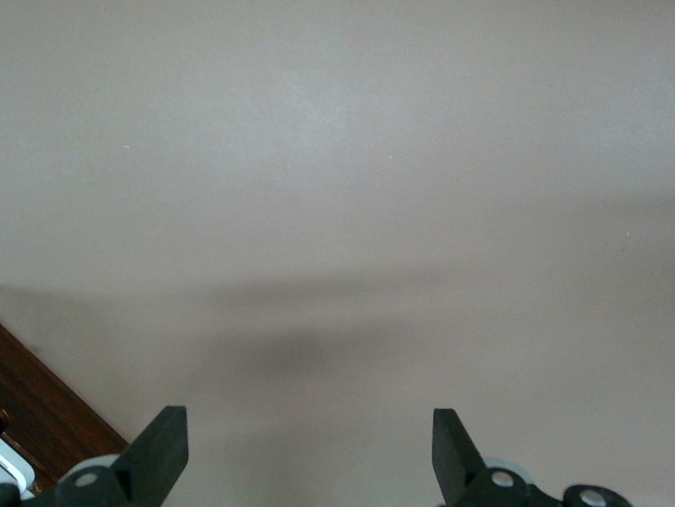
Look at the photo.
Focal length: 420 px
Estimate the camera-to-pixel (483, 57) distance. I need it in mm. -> Close to 524 millimeters.
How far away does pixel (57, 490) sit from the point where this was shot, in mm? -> About 93 millimeters from the camera.
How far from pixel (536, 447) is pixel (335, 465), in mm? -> ~313 millimeters
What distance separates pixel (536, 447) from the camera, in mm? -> The camera is 637 millimeters from pixel (536, 447).
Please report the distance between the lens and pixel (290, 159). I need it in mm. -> Somewhere near 534 millimeters.
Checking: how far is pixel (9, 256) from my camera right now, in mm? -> Around 536 millimeters.
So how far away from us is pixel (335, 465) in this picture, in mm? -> 623 millimeters or so.
